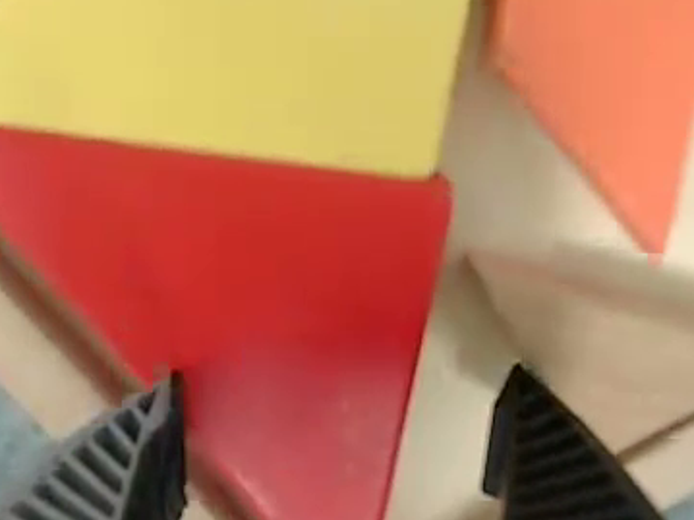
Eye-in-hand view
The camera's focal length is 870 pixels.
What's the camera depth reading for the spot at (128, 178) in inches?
4.1
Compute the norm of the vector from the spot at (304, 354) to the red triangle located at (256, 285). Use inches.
0.5
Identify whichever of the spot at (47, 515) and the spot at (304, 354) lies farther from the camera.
spot at (304, 354)
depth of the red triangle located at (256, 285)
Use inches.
4.3
